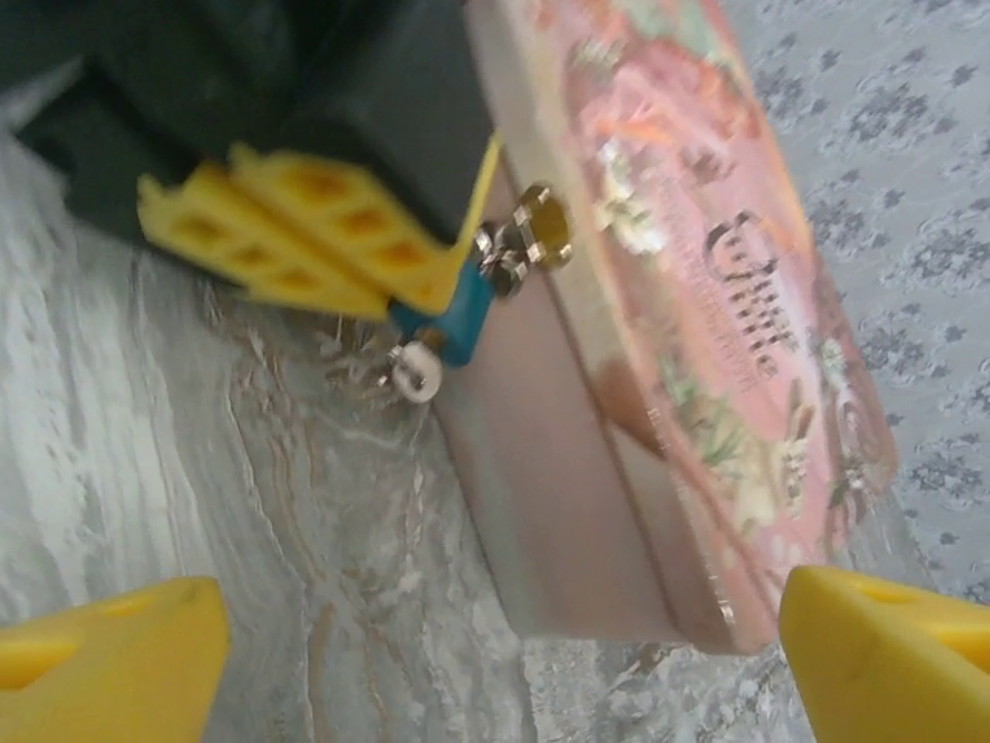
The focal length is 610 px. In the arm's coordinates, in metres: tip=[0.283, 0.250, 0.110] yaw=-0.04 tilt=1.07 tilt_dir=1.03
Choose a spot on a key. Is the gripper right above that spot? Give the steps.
Key: at (415, 372)
Where the gripper would land: (271, 625)
Gap right in the image ≈ 0.003 m
Gap up in the image ≈ 0.053 m
Image right, in the arm's axes = (cos(yaw), sin(yaw)) = (cos(-0.04), sin(-0.04)) = (0.999, -0.040)
Image up, in the arm's axes = (-sin(yaw), cos(yaw)) = (0.040, 0.999)
Move = gap right × image right + gap up × image up = 0.003 × (0.999, -0.040) + 0.053 × (0.040, 0.999) = (0.005, 0.053) m
Target = tip + move = (0.283, 0.250) + (0.005, 0.053) = (0.288, 0.303) m
Distance to move = √(0.005² + 0.053²) = 0.053 m
Lined up (within 0.02 m)? 0.053 ≥ 0.02, so no
